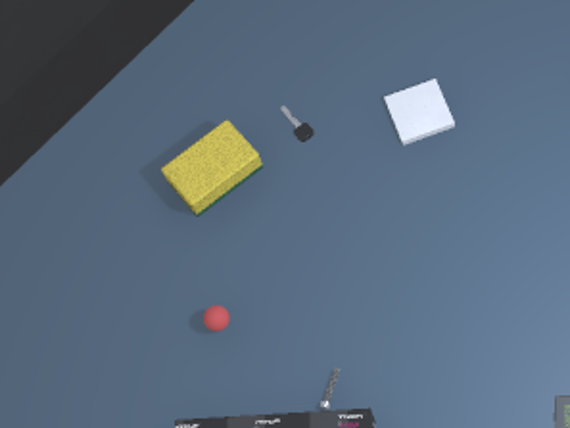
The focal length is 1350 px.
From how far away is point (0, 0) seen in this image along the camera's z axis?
1.540 metres

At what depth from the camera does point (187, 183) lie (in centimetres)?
138.8

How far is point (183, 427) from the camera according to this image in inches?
49.94

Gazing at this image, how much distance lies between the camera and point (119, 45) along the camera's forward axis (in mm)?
1758

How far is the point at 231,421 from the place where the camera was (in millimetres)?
1263

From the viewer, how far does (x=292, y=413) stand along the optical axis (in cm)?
125.6

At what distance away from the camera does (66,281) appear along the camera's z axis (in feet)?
4.588

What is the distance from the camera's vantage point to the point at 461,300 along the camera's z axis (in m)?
1.315

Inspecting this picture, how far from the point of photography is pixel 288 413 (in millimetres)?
1256
